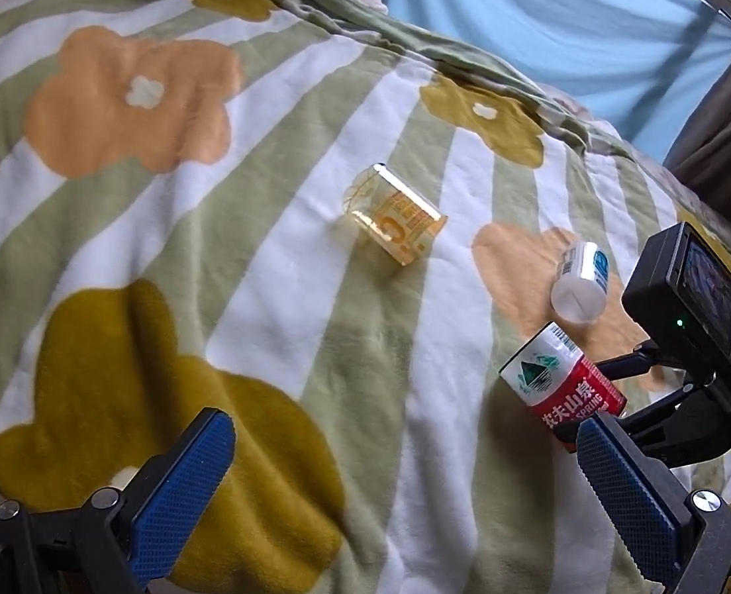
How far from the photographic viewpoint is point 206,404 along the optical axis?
0.202 meters

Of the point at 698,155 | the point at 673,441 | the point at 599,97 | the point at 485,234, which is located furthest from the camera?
the point at 599,97

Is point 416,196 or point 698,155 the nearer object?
point 416,196

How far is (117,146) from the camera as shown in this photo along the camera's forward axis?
0.312m

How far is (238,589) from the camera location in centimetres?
16.6

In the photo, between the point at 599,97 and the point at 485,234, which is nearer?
the point at 485,234

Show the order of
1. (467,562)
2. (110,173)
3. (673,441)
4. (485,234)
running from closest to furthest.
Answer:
(673,441) → (467,562) → (110,173) → (485,234)

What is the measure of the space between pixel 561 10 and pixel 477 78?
58.1 centimetres

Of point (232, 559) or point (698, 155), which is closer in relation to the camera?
point (232, 559)

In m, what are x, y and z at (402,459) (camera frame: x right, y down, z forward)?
(0.022, 0.105, 0.247)

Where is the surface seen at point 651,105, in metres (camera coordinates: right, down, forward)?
(0.925, -0.643, 0.990)

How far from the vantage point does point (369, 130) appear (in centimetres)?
48.8

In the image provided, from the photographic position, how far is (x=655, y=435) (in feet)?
0.589

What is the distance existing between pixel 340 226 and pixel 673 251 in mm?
271

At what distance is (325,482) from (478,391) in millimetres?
141

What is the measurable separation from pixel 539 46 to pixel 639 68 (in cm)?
34.6

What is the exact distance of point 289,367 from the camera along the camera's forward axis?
0.262 metres

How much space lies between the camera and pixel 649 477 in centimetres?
6.8

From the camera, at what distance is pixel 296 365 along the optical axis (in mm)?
266

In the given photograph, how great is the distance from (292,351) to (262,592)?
0.156 meters

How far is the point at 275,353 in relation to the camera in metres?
0.264

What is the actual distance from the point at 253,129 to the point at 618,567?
55.7cm

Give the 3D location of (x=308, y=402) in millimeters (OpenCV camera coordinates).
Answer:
(-37, 66, 252)
